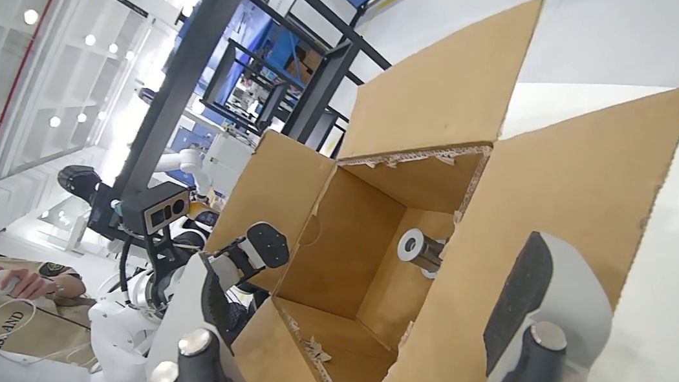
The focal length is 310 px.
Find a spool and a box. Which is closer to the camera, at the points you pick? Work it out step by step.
Spool: pixel (412, 247), depth ~ 40.5 cm
Box: pixel (555, 193), depth ~ 14.5 cm
Depths: 14.5 < 40.5
Answer: box
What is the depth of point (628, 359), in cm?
23.3
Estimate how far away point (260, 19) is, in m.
2.607
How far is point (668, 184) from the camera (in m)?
0.255
